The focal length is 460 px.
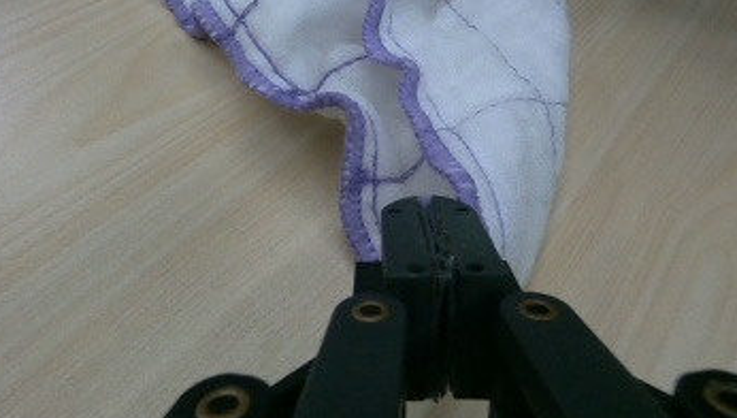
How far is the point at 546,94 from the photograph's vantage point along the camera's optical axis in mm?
165

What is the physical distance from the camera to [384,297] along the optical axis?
0.246 feet

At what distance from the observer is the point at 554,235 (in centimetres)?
14.5

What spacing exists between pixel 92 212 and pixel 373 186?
81 mm

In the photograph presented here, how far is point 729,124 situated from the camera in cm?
18.2

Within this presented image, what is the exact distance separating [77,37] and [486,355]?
0.598ft

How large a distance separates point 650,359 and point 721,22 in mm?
194

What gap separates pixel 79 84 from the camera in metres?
0.16

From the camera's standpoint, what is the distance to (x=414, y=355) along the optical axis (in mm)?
80

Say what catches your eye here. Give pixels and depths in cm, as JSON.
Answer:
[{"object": "cloth", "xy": [448, 65], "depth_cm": 16.4}]

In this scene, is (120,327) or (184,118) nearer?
(120,327)

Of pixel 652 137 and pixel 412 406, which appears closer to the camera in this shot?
pixel 412 406

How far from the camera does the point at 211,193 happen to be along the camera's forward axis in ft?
0.47

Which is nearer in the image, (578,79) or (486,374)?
(486,374)

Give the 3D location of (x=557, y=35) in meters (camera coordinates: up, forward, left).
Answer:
(0.071, 0.184, -0.077)

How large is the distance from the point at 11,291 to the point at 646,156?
0.20 metres

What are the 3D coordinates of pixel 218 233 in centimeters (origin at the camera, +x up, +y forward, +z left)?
(-0.7, 13.5, 4.3)

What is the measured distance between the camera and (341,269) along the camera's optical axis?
132mm
